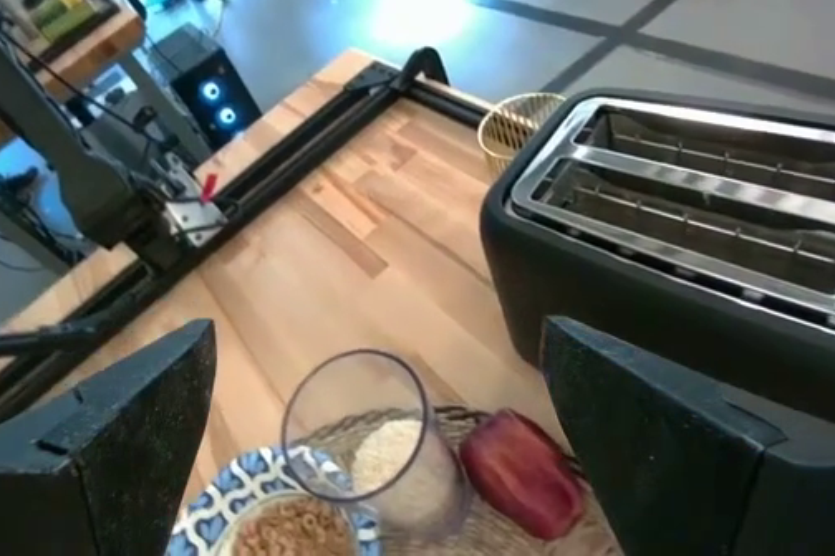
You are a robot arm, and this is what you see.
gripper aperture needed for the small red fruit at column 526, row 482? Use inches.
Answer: My estimate is 2.1 inches.
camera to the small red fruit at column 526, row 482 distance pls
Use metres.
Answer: It's roughly 0.329 metres from the lens.
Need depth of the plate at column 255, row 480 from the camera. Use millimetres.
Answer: I'd say 429 millimetres.
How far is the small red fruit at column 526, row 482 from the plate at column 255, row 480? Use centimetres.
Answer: ~21.1 centimetres
